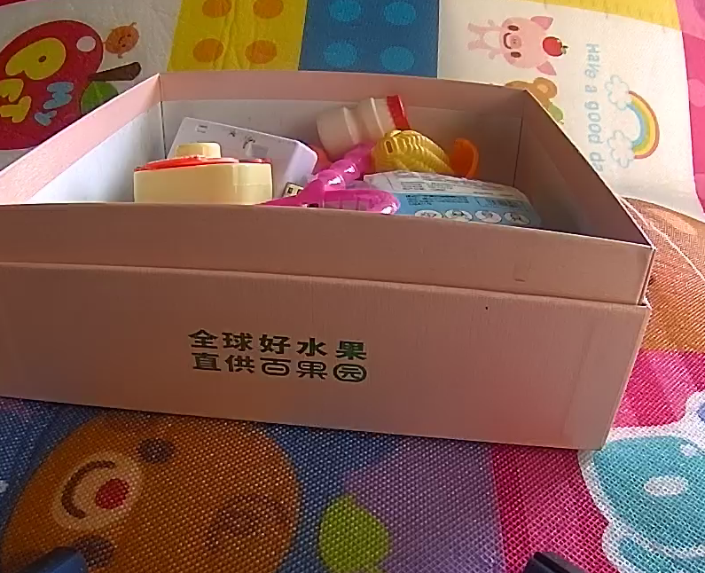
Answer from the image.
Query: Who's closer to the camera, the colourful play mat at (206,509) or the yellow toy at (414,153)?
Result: The colourful play mat.
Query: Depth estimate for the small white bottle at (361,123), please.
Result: 31.7 centimeters.
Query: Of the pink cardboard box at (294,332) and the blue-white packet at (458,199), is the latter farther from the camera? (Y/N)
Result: Y.
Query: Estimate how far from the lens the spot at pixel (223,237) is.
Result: 16.9 centimeters.
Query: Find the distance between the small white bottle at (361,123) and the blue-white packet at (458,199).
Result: 9.4 centimeters.
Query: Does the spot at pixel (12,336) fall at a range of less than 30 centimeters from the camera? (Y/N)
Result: Y.
